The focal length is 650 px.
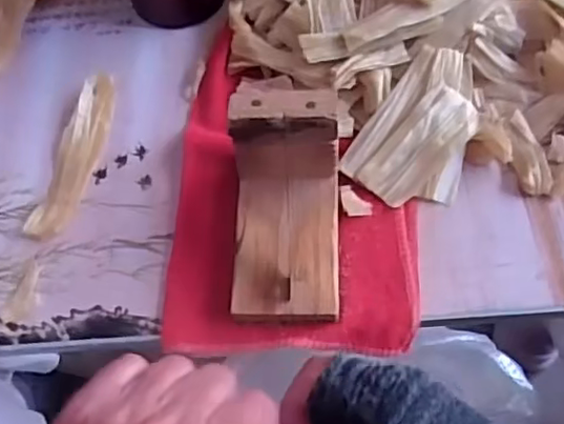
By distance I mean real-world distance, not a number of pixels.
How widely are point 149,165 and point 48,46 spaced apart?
139 mm

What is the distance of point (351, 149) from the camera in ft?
1.35

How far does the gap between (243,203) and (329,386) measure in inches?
6.06

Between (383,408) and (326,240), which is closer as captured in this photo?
(383,408)

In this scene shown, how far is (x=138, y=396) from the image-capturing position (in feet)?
0.88

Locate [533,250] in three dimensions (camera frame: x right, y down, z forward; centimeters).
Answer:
(15.0, 2.3, 38.9)

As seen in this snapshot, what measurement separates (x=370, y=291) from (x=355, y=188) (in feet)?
0.22

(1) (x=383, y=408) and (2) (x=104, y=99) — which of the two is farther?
(2) (x=104, y=99)

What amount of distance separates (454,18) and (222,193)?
190 millimetres

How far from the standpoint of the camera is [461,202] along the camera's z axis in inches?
15.91

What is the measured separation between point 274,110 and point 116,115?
15.6 centimetres

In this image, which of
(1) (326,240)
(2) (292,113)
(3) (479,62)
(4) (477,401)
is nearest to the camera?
(2) (292,113)

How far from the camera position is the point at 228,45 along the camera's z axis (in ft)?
1.50

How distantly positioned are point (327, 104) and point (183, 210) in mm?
120

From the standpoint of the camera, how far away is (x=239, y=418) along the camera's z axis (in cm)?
26.3

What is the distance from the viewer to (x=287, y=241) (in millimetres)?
382

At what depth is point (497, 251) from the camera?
1.278 ft

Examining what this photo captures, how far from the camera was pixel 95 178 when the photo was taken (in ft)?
1.42

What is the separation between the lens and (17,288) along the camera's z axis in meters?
0.40

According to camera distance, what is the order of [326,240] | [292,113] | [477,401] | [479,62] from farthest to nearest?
[477,401]
[479,62]
[326,240]
[292,113]

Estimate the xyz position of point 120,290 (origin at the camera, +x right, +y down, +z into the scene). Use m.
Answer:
(-0.098, 0.048, 0.397)

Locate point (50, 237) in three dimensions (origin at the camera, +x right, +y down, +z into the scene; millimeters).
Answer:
(-146, 16, 412)
